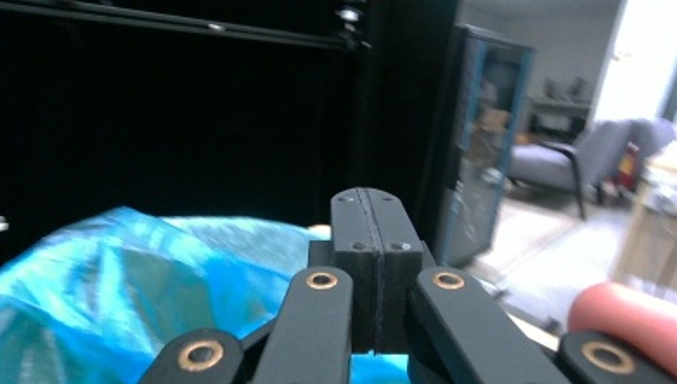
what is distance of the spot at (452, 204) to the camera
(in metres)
Approx. 1.63 meters
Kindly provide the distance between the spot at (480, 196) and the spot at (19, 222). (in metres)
Approx. 1.79 meters
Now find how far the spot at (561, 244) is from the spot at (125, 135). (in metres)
Approx. 2.48 meters
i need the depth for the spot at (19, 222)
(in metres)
Approx. 1.00 meters
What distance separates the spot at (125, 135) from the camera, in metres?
Approx. 1.12 meters
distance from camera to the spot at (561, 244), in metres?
Approx. 2.40 meters
